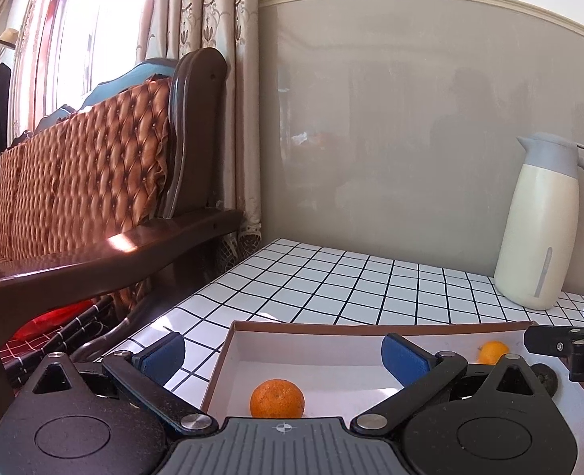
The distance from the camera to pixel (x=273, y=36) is 54.9 centimeters.
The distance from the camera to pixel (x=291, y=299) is 39.1 centimeters.
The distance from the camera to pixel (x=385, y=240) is 57.3 centimeters.
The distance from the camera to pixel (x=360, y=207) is 57.9 centimeters.
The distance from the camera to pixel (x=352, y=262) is 51.9 centimeters.
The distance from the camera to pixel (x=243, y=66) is 54.0 centimeters.
